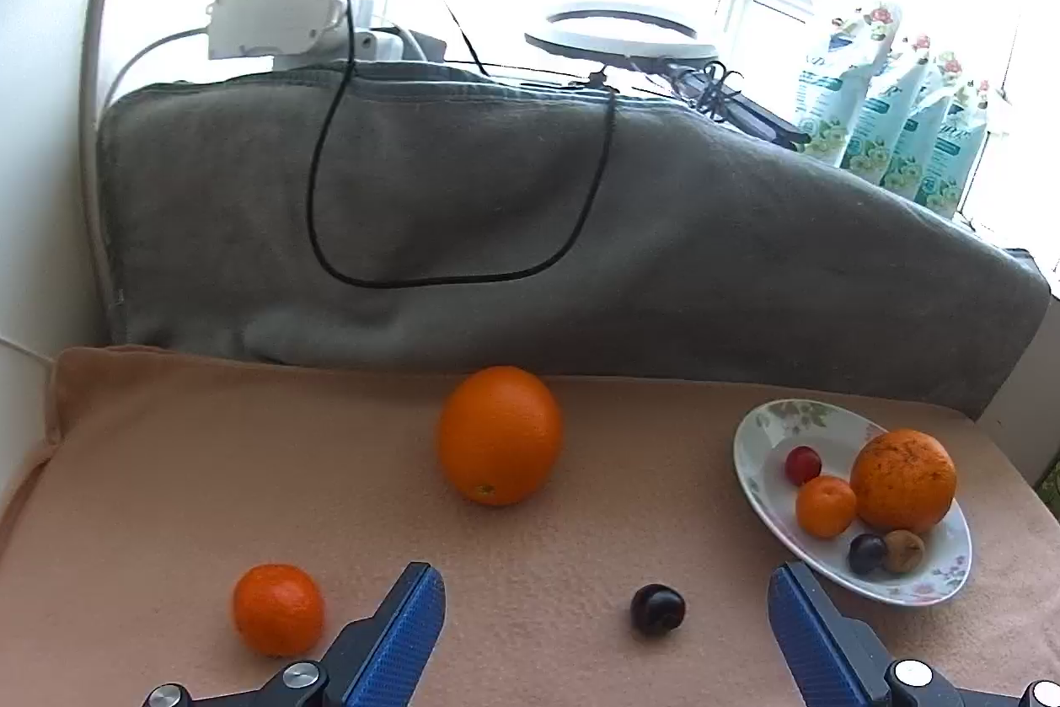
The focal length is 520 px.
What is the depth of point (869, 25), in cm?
35.4
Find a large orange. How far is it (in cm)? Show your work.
Position in the image: (501, 420)
Endpoints: (500, 366), (500, 505)
Size in the image = 505 - 366 = 139 px
Physical size ≈ 6.9 cm
Depth = focal length × physical size / size in the image = 520 × 6.9 / 139 = 25.8 cm
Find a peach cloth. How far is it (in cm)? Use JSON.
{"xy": [184, 474], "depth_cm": 21.6}
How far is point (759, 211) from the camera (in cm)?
28.7
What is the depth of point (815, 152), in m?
0.452
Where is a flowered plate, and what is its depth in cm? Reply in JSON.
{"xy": [773, 428], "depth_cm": 33.7}
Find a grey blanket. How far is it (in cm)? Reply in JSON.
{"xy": [726, 257], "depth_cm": 30.1}
